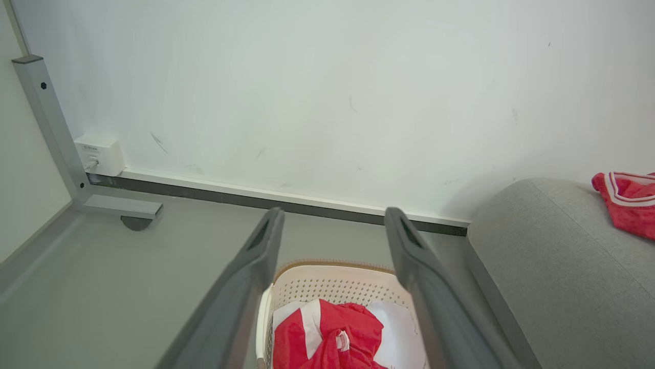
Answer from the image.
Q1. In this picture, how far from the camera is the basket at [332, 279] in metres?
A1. 0.510 m

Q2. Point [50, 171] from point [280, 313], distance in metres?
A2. 0.551 m

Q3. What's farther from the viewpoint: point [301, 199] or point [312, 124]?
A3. point [301, 199]

